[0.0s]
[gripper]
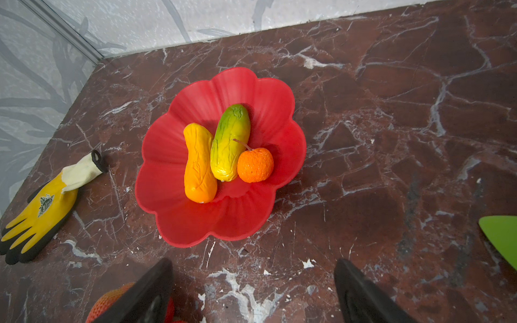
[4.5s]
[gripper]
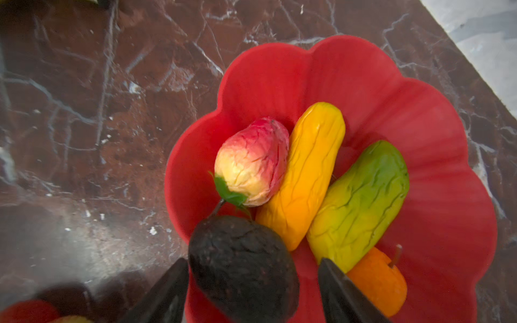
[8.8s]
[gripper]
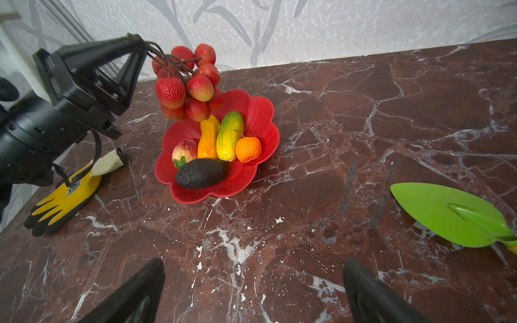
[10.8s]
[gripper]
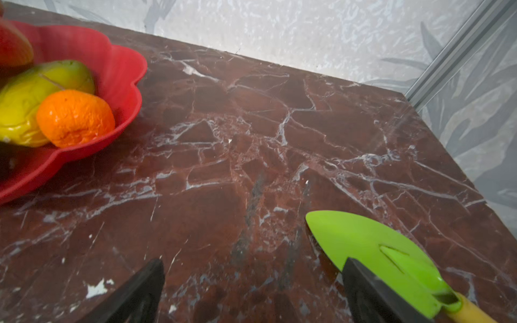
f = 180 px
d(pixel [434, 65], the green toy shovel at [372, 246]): 42.8 cm.
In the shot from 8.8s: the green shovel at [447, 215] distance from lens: 22.4 cm.
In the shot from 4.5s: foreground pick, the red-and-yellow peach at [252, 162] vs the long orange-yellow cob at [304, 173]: The red-and-yellow peach.
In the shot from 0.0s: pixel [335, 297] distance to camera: 19.5 cm.
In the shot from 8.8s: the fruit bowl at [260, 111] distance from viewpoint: 38.2 cm.
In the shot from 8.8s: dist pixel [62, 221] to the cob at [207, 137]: 38.1 cm.
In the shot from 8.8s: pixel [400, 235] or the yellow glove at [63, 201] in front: Pixel [400, 235].
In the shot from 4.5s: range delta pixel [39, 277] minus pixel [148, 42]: -4.4 cm.
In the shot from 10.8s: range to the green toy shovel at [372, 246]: 15.6 cm.
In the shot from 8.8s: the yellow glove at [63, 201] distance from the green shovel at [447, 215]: 70.3 cm.
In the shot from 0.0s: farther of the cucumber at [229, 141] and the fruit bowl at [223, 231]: The cucumber.
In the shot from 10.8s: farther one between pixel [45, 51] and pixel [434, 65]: Pixel [434, 65].
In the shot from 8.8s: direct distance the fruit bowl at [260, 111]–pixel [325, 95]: 14.9 cm.
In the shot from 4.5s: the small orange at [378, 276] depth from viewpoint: 13.8 cm.
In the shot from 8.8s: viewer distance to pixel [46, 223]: 38.8 cm.
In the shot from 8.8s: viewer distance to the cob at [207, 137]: 36.8 cm.
